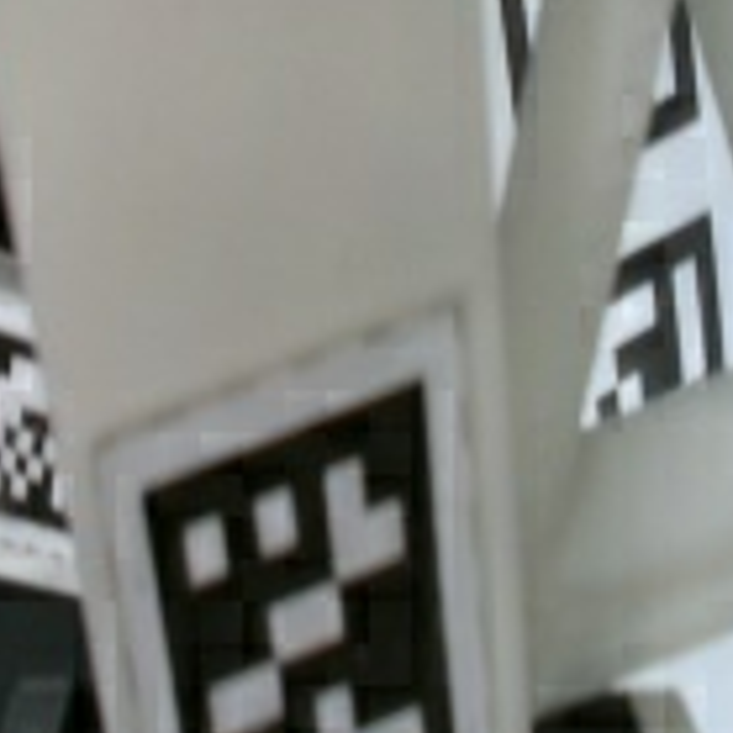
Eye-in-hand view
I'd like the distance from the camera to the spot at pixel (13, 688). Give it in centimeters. About 19.0cm.
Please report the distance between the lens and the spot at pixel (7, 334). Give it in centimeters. I'd estimate 15.4cm.
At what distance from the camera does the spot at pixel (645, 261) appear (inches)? Roughly 8.7in.
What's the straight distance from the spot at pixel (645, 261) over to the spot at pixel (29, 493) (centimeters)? Close to 15.4cm.
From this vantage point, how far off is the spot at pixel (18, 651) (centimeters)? Estimated at 19.0cm.
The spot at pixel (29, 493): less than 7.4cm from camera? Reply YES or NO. NO
